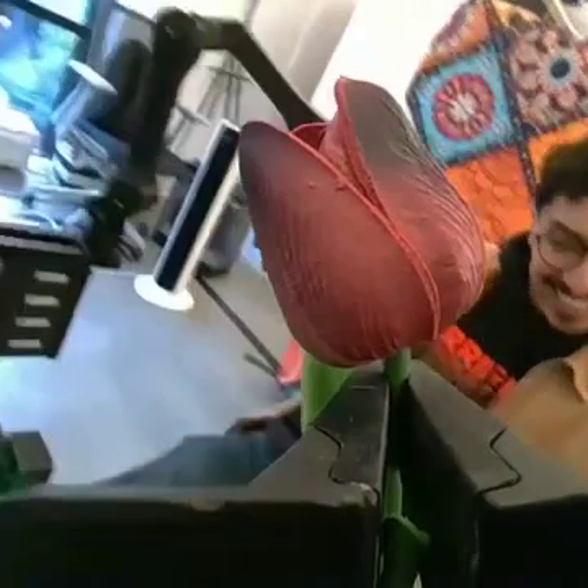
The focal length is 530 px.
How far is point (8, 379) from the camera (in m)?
1.79
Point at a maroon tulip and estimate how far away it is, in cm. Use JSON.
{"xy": [361, 214], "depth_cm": 9.4}
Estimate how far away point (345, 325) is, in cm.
9.7
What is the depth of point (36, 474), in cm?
42.9
